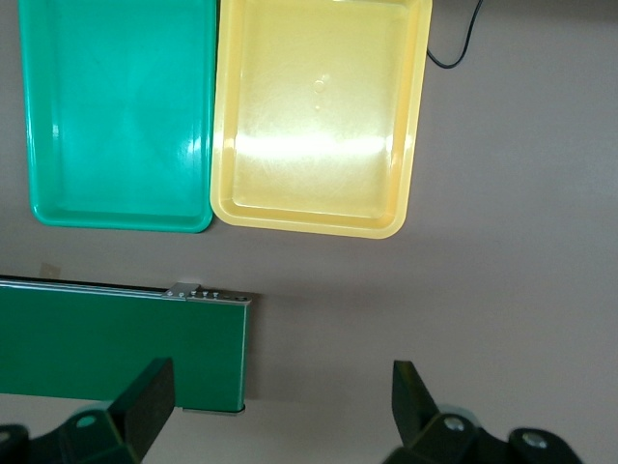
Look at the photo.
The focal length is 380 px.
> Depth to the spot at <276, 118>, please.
Roughly 0.512 metres.
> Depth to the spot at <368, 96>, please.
Roughly 0.505 metres.
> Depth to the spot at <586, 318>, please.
Roughly 0.546 metres.
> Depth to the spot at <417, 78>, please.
Roughly 0.474 metres.
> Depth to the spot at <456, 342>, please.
Roughly 0.554 metres.
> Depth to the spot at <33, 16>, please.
Roughly 0.483 metres.
